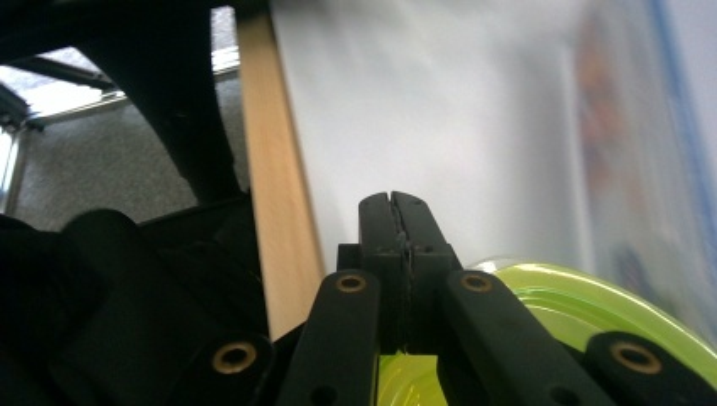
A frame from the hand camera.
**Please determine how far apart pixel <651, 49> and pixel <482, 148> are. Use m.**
0.11 m

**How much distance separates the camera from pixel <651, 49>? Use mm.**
198 mm

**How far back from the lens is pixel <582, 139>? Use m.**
0.18 m

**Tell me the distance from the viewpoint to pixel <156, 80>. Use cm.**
29 cm

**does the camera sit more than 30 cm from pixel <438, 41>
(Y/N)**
N

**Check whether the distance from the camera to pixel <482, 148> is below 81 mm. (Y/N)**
N

